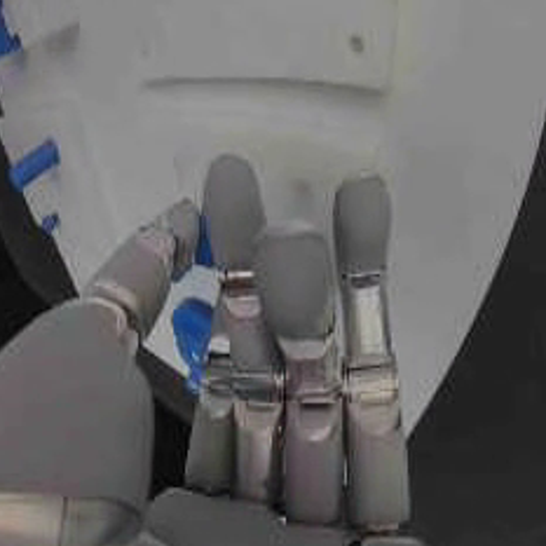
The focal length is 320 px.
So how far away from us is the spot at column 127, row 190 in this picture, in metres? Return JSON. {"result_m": 0.172}
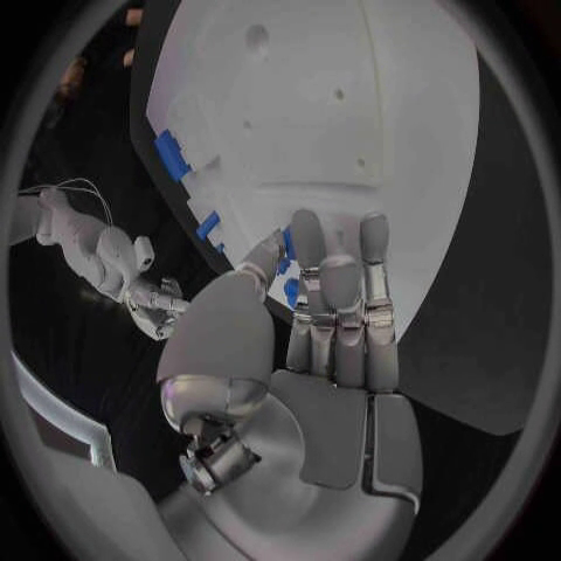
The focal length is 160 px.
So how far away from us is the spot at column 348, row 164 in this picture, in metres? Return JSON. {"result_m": 0.086}
